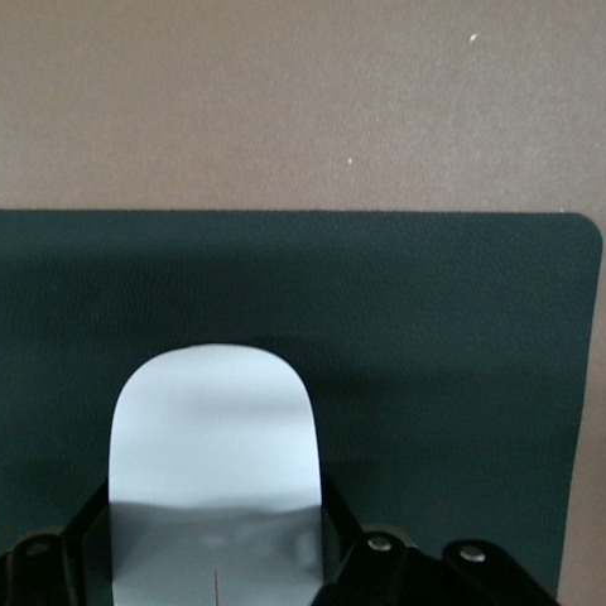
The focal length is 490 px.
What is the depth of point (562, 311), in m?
0.157
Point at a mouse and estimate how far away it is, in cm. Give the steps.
Pixel: (213, 431)
Edges: (109, 475), (320, 475)
Span in pixels = 320 - 109 = 211 px
Real span ≈ 6.0 cm
Depth = focal length · real span / span in pixels = 490 · 6.0 / 211 = 13.9 cm
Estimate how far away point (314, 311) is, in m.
0.160
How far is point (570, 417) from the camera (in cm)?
16.3
